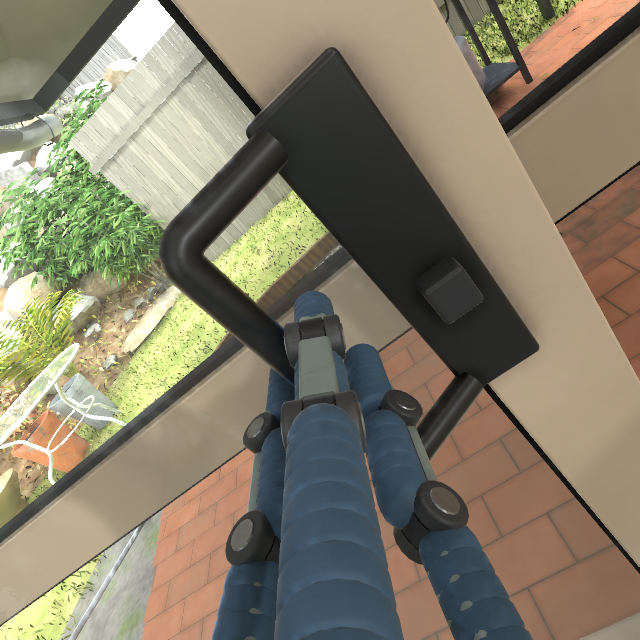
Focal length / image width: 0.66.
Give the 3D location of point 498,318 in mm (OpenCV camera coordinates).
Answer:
(80, -1, 192)

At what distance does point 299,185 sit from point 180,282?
0.178ft

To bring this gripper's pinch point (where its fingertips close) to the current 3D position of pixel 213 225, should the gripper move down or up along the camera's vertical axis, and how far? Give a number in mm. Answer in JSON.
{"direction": "up", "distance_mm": 47}

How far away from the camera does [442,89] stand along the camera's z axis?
0.510ft

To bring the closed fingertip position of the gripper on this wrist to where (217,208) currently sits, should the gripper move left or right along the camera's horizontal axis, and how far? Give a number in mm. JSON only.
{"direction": "left", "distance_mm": 33}

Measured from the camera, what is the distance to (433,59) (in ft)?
0.493

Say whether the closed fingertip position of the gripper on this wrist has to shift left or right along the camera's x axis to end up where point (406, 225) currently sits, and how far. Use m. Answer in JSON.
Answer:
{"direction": "right", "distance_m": 0.032}

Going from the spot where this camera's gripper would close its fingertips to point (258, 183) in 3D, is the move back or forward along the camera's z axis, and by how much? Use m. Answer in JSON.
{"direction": "back", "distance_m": 0.035}

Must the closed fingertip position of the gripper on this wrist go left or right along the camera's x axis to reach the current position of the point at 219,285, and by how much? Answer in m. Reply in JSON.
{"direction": "left", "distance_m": 0.034}

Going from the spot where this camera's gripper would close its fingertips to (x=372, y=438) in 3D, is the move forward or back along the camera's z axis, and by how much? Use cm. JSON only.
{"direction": "back", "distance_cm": 3.7}

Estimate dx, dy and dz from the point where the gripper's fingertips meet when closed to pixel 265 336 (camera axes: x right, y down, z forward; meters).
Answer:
(-0.020, -0.011, -0.025)

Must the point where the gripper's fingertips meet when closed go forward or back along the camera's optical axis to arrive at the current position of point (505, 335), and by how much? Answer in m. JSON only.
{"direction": "forward", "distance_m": 0.022}

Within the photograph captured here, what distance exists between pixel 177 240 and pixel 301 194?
0.158 ft

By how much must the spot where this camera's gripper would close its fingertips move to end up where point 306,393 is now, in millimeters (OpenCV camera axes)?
(-4, 1, -69)

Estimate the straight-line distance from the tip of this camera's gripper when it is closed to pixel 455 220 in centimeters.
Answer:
8.1

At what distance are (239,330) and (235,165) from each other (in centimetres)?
5.4

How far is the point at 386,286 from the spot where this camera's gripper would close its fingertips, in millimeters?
41

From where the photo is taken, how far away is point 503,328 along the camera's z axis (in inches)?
7.67

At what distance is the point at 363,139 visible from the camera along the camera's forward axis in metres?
0.148

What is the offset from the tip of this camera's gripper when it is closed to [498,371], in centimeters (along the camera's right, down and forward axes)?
(8.5, 0.8, 3.2)
